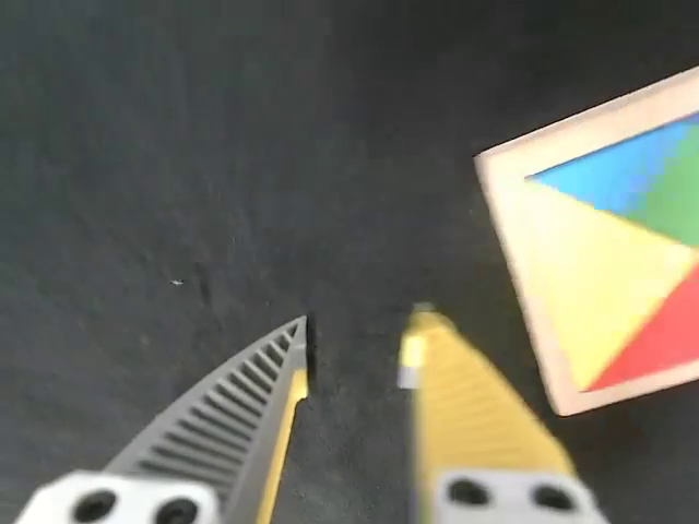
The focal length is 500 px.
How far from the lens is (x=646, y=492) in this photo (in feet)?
0.788

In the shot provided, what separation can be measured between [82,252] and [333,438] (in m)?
0.122

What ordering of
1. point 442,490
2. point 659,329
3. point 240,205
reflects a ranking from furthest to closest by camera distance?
point 659,329 → point 240,205 → point 442,490

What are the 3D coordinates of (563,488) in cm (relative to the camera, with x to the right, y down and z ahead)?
(3.3, 3.4, 7.3)

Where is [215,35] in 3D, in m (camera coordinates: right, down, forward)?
(-0.032, -0.058, 0.131)

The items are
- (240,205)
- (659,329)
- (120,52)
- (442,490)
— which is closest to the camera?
(442,490)

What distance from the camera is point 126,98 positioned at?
138 mm

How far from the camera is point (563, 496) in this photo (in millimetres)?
72

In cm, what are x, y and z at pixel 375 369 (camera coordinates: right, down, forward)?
(1.4, 4.4, 19.0)

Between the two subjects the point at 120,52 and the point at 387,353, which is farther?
the point at 387,353

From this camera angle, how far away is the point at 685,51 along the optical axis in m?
0.132

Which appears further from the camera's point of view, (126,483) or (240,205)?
(240,205)

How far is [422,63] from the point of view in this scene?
0.443ft

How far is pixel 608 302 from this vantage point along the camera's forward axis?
174 millimetres

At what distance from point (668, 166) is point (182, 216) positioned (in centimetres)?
14.7

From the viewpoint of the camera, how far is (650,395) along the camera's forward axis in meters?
0.204

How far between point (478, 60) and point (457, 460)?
0.103 metres

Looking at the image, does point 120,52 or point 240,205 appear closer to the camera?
point 120,52

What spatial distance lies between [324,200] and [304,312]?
0.044m

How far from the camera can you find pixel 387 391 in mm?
197

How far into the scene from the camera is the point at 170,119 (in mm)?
141

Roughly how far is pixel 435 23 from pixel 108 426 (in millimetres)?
188

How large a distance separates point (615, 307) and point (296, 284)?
11.2 cm
